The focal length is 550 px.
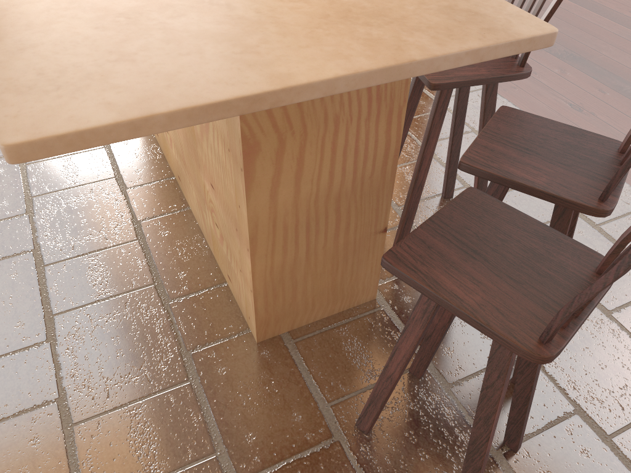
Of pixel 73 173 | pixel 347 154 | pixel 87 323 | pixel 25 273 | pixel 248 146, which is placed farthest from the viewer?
pixel 73 173

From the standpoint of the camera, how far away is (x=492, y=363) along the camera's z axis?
129cm

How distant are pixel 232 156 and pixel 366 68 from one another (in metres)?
0.64

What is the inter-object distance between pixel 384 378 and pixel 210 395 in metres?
0.68

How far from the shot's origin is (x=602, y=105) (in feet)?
11.6

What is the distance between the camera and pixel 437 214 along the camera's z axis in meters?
1.39

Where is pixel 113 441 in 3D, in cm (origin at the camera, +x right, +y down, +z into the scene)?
(-67, 68, 181)

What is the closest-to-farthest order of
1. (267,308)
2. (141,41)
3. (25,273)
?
(141,41), (267,308), (25,273)

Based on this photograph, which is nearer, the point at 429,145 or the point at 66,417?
the point at 66,417

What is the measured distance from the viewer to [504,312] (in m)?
1.16

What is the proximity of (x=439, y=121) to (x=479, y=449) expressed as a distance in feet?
3.96

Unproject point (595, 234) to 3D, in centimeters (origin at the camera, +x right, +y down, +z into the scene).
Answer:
(135, -1, 263)

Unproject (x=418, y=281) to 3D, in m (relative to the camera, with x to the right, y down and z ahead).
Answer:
(0.23, 0.10, 1.22)

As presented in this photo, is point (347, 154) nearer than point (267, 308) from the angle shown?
Yes

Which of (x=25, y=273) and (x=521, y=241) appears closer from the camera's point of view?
(x=521, y=241)

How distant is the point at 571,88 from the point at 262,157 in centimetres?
296

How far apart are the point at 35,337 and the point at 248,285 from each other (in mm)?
884

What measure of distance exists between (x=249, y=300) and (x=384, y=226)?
568 millimetres

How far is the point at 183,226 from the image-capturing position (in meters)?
2.59

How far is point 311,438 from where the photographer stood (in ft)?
6.04

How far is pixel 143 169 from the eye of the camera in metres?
2.91

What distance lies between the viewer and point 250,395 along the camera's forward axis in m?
1.95

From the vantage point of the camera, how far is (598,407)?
196 cm
